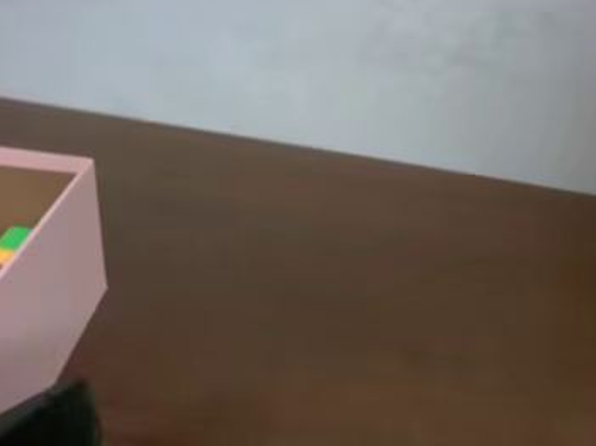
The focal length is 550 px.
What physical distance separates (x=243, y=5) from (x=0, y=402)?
0.434m

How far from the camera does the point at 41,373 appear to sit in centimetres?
31.9

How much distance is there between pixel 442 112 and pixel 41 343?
1.489 feet

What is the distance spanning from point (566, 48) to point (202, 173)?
1.300 feet

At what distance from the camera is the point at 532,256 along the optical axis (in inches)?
19.71

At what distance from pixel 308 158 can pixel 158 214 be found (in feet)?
0.637

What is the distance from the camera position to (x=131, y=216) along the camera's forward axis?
488 millimetres

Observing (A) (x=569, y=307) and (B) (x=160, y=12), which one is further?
(B) (x=160, y=12)

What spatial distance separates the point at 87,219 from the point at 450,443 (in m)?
0.261

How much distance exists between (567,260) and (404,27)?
0.938ft

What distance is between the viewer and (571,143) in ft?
1.949

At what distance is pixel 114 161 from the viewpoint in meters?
0.563

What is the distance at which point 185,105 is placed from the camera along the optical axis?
63.8 centimetres

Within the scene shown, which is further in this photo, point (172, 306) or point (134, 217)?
point (134, 217)

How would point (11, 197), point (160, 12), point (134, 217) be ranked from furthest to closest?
1. point (160, 12)
2. point (134, 217)
3. point (11, 197)

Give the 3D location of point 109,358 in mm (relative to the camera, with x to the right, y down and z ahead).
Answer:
(-114, 83, 356)

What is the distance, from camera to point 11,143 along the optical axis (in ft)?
1.874

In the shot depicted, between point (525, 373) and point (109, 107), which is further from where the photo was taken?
point (109, 107)

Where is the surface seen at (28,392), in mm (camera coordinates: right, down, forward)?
(-139, 88, 305)

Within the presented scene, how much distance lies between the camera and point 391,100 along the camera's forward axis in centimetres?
60.1

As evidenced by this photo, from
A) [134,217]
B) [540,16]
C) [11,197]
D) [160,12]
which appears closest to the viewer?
[11,197]

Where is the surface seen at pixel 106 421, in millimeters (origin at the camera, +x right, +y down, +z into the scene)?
(-104, 109, 319)

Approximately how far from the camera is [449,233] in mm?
520
